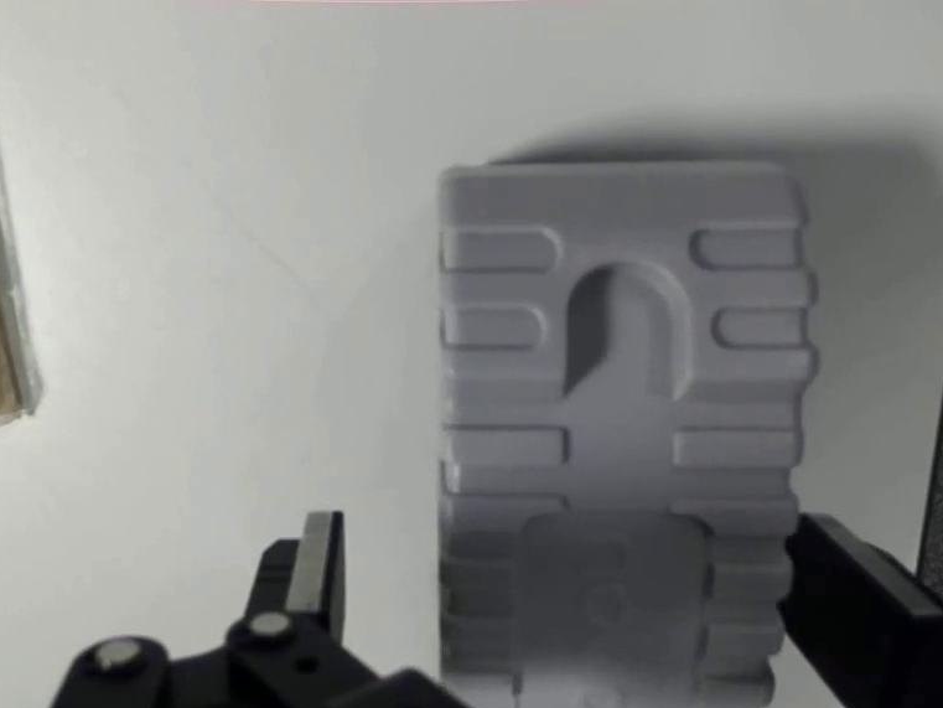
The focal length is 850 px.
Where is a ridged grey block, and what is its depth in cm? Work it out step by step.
Pixel: (626, 277)
Edges: (443, 452), (799, 451)
Apparent size = √((799 − 443)² + (452 − 451)²) = 356 px
Actual size ≈ 5.2 cm
Depth = focal length × actual size / apparent size = 850 × 5.2 / 356 = 12.4 cm
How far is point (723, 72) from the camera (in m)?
0.155
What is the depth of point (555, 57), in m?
0.156
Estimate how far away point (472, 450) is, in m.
0.127
